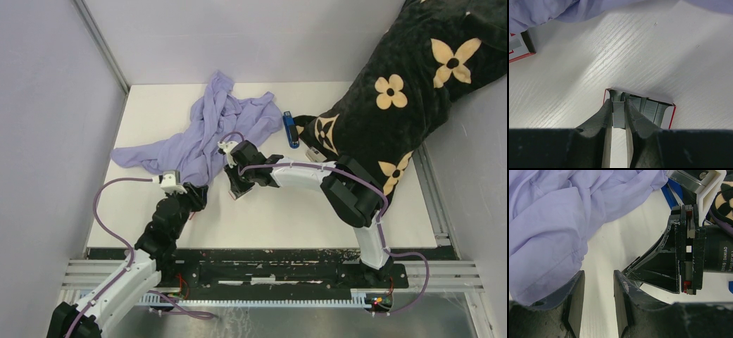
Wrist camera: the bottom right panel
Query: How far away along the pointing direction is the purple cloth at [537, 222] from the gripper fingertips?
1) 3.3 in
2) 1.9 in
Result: 2) 1.9 in
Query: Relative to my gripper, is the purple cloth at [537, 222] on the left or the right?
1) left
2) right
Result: 1) left
